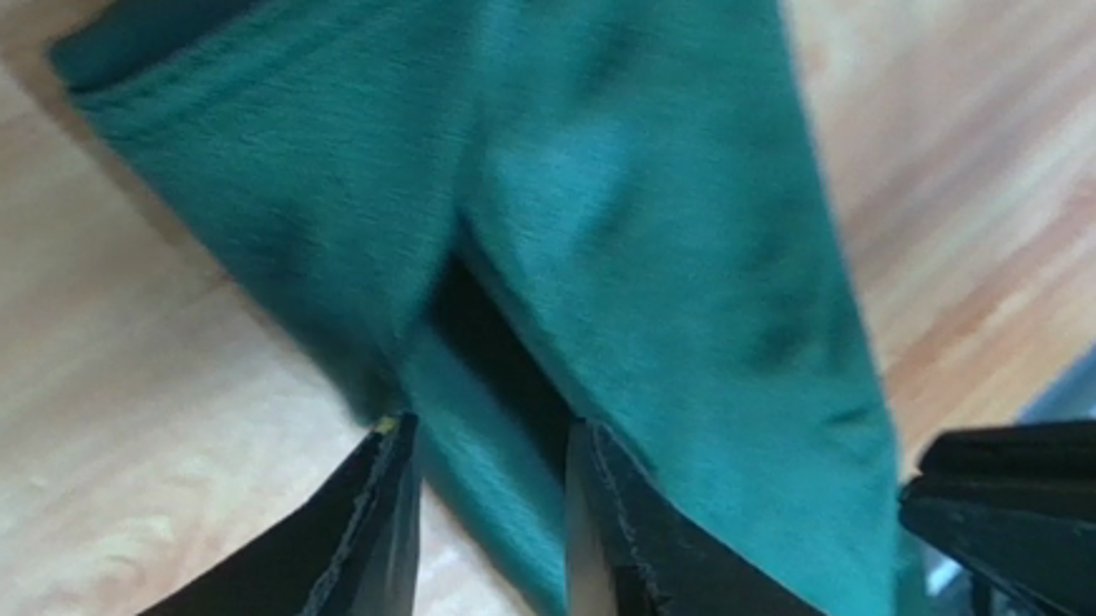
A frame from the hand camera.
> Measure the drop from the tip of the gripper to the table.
about 3.3 centimeters
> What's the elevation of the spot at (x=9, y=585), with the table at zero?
about 0.0 centimeters
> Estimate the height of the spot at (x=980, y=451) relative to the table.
about 5.0 centimeters
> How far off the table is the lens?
about 13.2 centimeters
